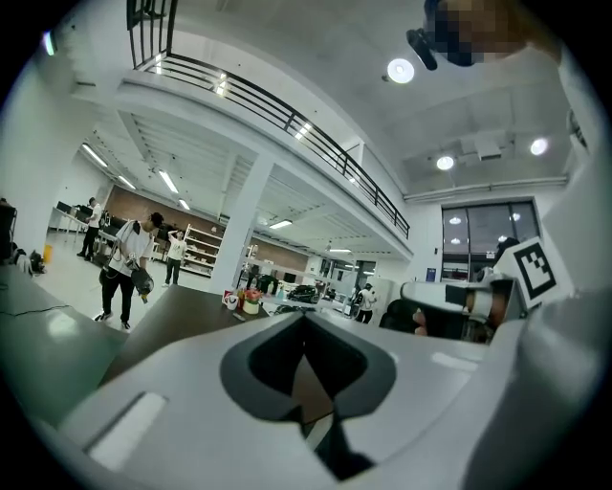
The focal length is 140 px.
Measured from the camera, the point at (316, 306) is 2.0 m away.
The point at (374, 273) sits 5.2 m from the camera.
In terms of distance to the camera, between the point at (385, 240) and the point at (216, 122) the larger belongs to the point at (385, 240).
